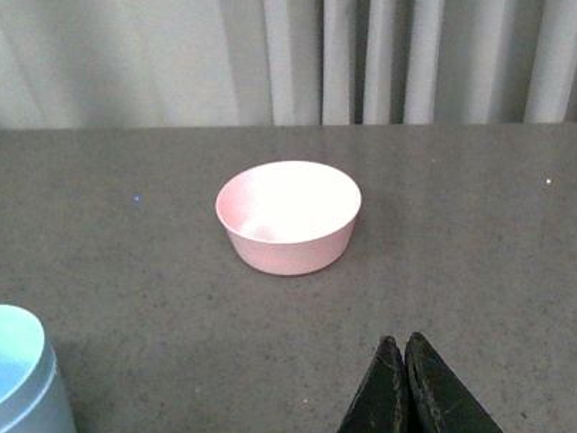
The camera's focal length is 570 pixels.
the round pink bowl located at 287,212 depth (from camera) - 531 mm
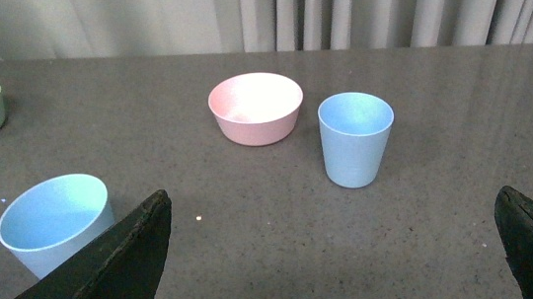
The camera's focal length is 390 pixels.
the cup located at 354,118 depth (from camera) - 447 mm
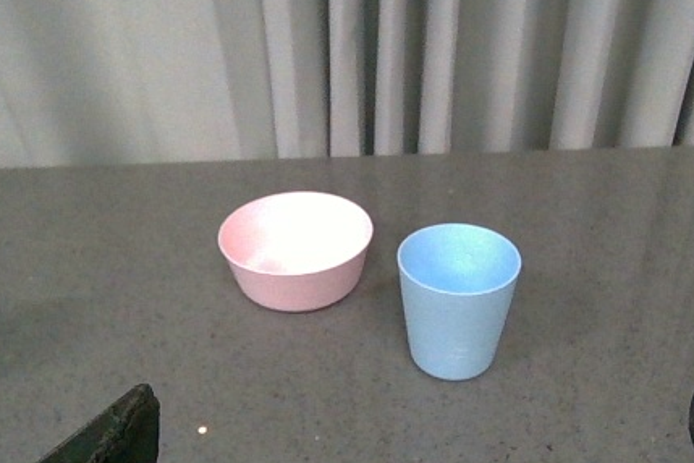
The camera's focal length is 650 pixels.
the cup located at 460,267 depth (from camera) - 448 mm
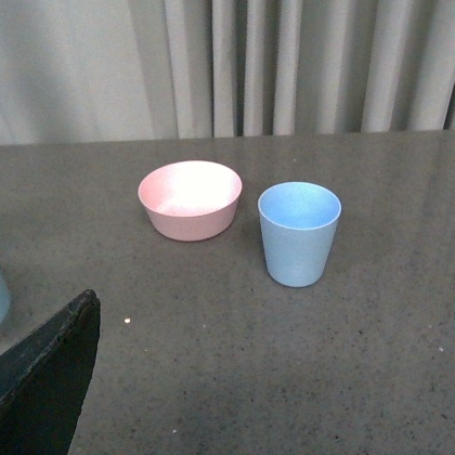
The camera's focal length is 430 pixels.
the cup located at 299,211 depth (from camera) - 447 mm
